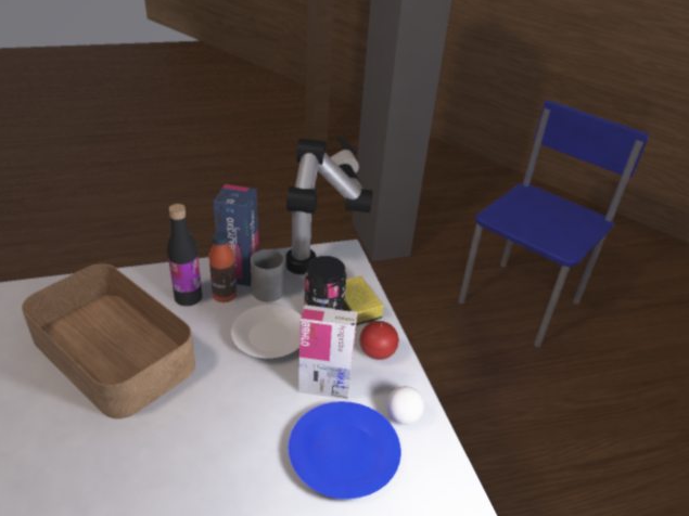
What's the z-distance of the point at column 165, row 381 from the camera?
approx. 1091mm

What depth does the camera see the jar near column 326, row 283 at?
approx. 1186mm

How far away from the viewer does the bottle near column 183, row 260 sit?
approx. 1217mm

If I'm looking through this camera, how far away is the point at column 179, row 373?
approx. 1113mm

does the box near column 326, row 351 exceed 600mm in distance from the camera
yes

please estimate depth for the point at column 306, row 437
approx. 1040mm

